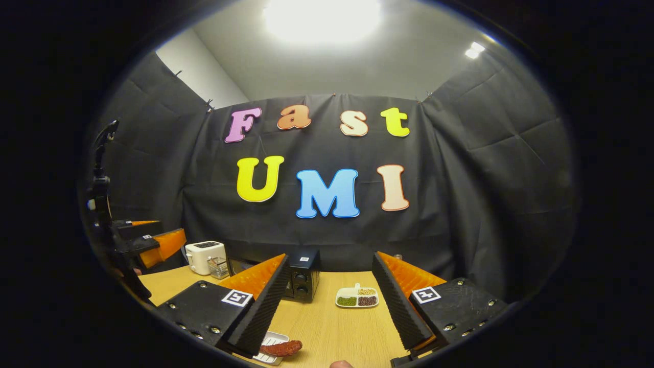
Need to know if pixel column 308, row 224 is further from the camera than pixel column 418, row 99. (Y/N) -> N.
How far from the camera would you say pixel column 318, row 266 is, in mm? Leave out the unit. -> 621
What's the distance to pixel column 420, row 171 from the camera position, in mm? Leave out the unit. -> 875
